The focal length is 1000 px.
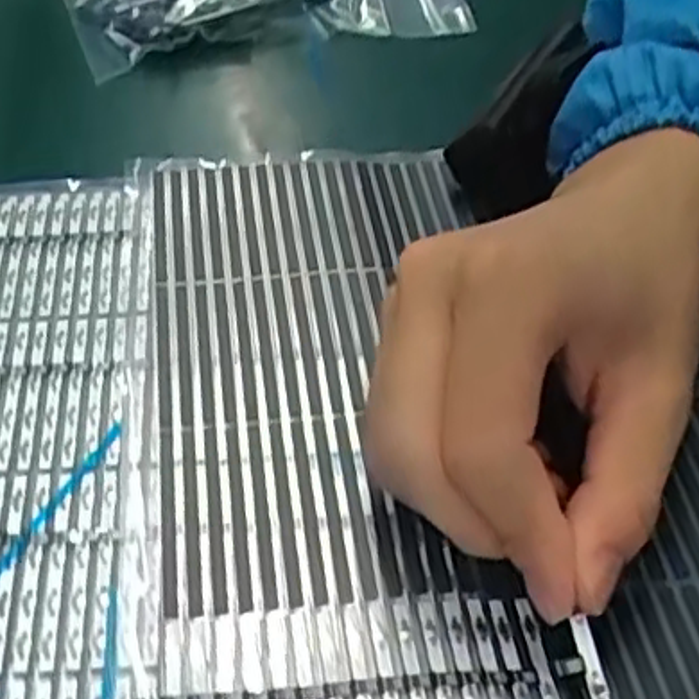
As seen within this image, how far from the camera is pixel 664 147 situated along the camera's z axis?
12.21 inches

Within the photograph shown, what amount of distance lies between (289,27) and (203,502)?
0.845ft

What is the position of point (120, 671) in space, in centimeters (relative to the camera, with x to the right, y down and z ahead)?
(-5.7, 8.0, 24.7)

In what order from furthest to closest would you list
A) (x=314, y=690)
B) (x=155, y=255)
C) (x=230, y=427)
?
1. (x=155, y=255)
2. (x=230, y=427)
3. (x=314, y=690)

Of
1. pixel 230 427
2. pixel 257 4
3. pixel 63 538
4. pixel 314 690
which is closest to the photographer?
pixel 314 690

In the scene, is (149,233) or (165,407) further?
(149,233)

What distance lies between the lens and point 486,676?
25.1 centimetres

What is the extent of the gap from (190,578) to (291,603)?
0.091 feet

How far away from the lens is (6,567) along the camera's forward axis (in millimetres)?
266

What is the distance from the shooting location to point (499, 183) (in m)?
0.371

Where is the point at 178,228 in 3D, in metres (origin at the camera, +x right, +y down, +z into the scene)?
(-0.062, -0.044, 0.359)

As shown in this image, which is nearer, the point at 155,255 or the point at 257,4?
the point at 155,255

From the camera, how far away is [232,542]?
27.5 centimetres

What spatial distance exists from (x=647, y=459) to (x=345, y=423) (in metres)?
0.089

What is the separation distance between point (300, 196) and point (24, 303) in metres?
0.108

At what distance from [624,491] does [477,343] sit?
0.170 feet

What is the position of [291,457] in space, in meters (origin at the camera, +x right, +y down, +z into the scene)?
(-0.017, 0.032, 0.294)

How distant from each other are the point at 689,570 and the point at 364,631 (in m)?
0.091

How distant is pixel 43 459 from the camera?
0.290 meters

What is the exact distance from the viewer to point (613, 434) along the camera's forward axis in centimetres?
25.4

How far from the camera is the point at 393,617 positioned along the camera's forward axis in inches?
10.25

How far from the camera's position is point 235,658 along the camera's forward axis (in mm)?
250

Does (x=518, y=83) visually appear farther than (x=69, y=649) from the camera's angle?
Yes
